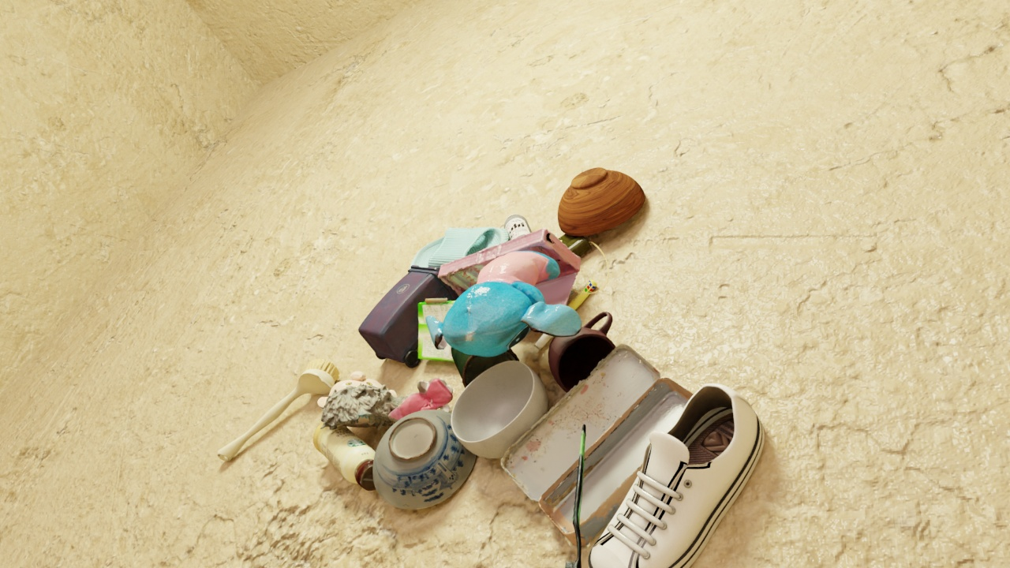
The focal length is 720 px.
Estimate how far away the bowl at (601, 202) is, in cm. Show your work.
Endpoints: (559, 202), (644, 202)
Real span ≈ 13.8 cm
Span in pixels = 644 - 559 = 85 px
Distance = focal length · real span / span in pixels = 720 · 13.8 / 85 = 116.9 cm
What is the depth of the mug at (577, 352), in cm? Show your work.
Endpoints: (548, 355), (612, 320)
Real span ≈ 9.6 cm
Span in pixels = √((612 - 548)² + (355 - 320)²) = 73 px
Distance = focal length · real span / span in pixels = 720 · 9.6 / 73 = 94.7 cm
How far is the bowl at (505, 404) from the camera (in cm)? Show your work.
Endpoints: (534, 371), (462, 444)
Real span ≈ 13.4 cm
Span in pixels = √((534 - 462)² + (444 - 371)²) = 103 px
Distance = focal length · real span / span in pixels = 720 · 13.4 / 103 = 93.7 cm
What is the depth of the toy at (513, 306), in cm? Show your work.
Endpoints: (435, 347), (574, 309)
Real span ≈ 19.2 cm
Span in pixels = √((574 - 435)² + (347 - 309)²) = 144 px
Distance = focal length · real span / span in pixels = 720 · 19.2 / 144 = 96.0 cm
